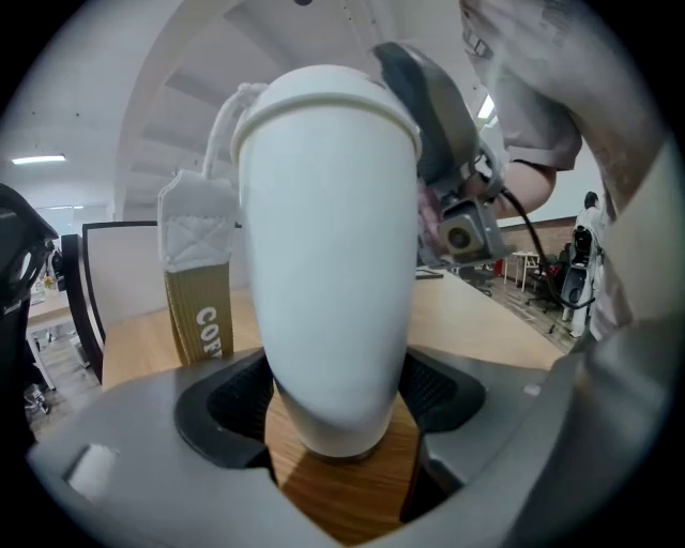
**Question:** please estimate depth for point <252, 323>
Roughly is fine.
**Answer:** 28 cm

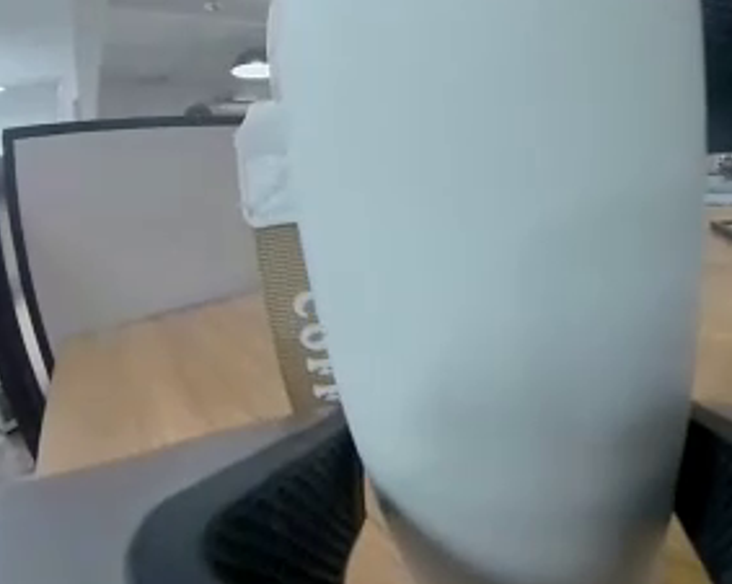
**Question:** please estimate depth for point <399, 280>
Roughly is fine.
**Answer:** 10 cm

